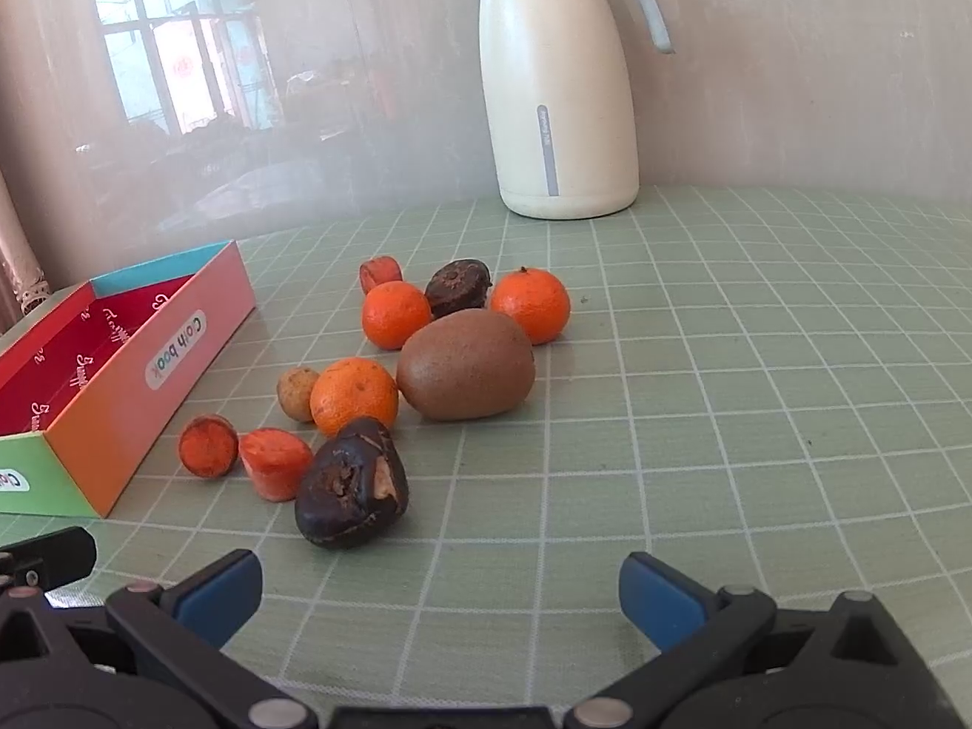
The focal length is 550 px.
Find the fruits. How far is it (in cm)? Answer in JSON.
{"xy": [463, 368], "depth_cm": 22.1}
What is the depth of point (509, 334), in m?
0.222
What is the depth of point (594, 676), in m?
0.139
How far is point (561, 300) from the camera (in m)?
0.269
